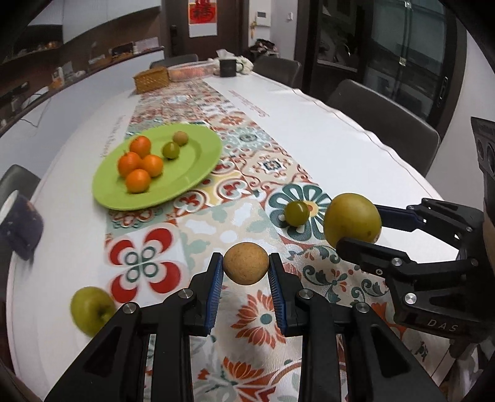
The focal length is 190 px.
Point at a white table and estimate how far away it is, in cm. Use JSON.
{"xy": [340, 148], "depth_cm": 32.6}
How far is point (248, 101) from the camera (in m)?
0.482
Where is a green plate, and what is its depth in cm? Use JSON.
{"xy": [198, 173], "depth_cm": 23.3}
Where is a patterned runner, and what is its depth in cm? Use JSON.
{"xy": [216, 222], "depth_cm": 20.8}
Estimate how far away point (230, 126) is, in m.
0.364
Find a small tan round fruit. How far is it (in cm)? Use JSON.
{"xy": [245, 267], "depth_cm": 10.2}
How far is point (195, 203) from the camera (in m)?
0.226
